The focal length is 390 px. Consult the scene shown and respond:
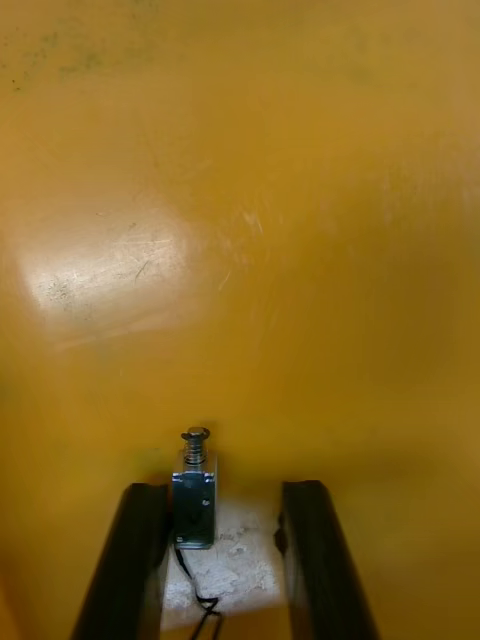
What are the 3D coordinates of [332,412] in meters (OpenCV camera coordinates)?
(0.026, 0.026, 0.101)

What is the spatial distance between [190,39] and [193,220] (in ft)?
0.137

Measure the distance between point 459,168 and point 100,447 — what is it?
0.374 feet

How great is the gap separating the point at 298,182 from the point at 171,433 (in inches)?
2.78

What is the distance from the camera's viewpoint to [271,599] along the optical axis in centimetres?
10.7

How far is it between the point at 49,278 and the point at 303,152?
0.069 metres

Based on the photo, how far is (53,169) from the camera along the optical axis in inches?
3.72

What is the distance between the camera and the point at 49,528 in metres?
0.106

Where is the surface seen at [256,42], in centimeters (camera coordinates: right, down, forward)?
(0.6, -6.3, 9.1)

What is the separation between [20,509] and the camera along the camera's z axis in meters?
0.105

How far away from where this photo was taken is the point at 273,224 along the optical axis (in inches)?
3.76

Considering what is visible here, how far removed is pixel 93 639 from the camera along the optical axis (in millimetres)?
61

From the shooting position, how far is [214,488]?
0.093m

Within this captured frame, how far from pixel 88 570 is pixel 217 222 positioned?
101 mm

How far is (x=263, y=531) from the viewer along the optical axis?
105 millimetres

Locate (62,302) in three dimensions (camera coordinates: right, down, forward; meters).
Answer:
(-0.042, -0.002, 0.098)

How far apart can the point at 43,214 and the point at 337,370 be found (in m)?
0.083

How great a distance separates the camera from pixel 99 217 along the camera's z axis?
0.314 ft
